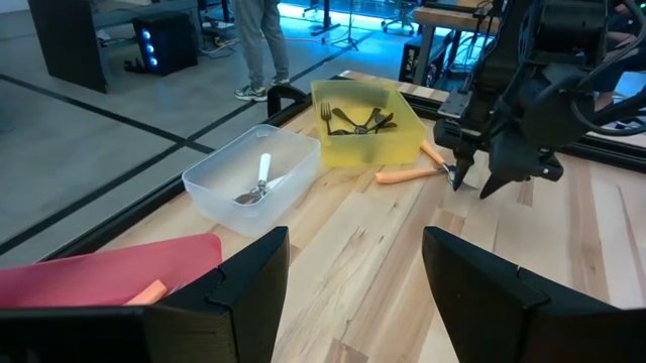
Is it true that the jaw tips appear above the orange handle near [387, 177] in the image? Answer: No.
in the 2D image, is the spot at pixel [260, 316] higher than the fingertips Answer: No.
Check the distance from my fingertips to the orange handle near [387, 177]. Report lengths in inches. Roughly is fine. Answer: 17 inches.
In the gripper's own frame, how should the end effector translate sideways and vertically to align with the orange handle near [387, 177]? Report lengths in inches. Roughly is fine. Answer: 3 inches to the right / 5 inches down.
